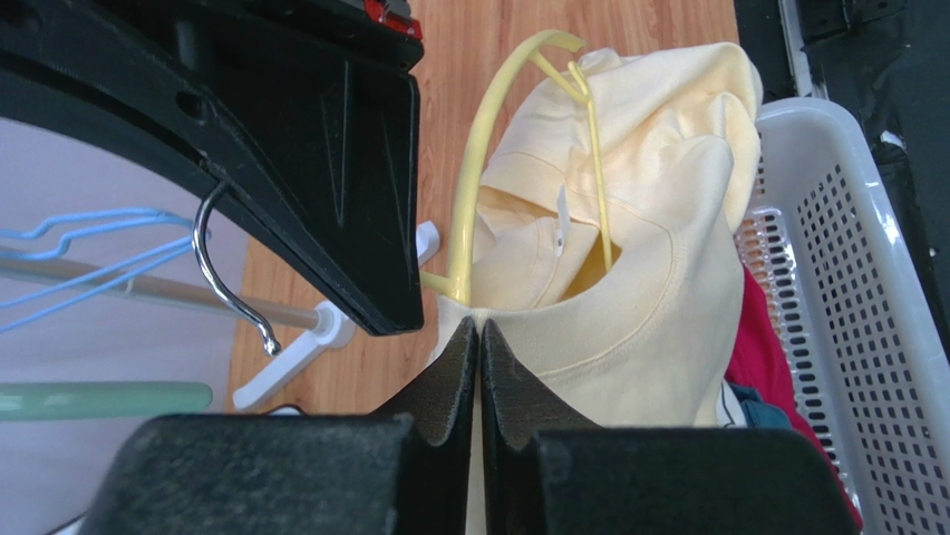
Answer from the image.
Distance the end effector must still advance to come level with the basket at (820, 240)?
170 millimeters
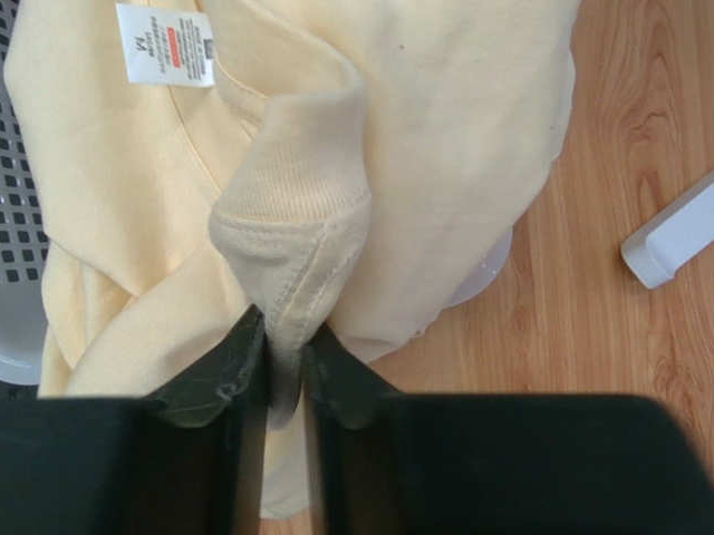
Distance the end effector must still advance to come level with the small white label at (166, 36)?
70 millimeters
